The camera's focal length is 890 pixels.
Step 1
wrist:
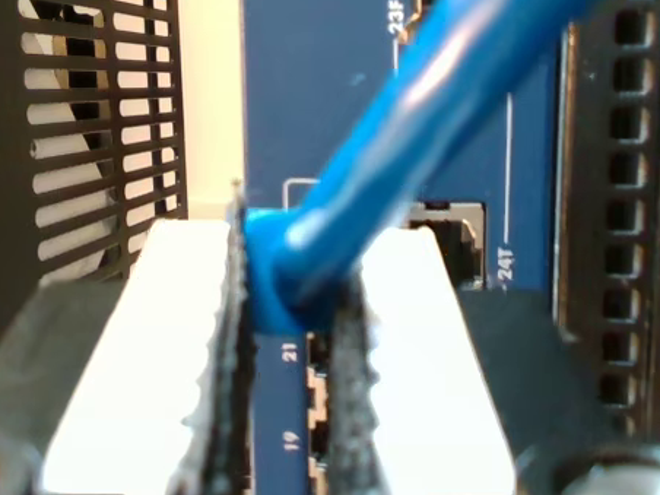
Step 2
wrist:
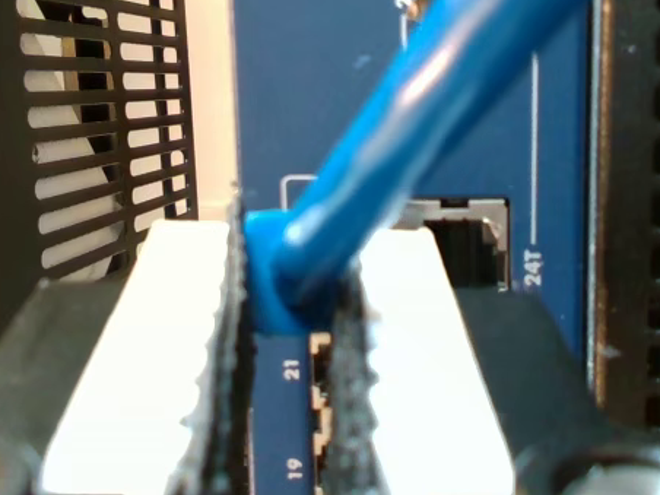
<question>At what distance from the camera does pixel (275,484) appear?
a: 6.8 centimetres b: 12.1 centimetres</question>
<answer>b</answer>
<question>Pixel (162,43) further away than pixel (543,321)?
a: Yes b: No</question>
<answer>a</answer>
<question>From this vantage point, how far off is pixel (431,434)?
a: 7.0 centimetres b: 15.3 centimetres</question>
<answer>a</answer>
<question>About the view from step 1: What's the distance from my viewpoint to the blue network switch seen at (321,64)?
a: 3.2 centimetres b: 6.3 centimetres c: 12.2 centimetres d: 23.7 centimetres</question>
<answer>c</answer>
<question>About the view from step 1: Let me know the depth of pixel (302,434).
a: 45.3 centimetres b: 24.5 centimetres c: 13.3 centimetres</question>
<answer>c</answer>
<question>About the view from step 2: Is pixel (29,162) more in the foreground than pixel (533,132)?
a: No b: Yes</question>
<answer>a</answer>
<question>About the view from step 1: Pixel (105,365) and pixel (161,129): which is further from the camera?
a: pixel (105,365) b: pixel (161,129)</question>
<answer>b</answer>
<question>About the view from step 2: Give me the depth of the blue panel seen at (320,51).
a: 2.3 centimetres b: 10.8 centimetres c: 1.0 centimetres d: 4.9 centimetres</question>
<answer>b</answer>
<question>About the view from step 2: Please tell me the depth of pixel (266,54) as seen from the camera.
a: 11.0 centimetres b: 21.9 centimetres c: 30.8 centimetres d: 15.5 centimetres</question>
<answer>a</answer>
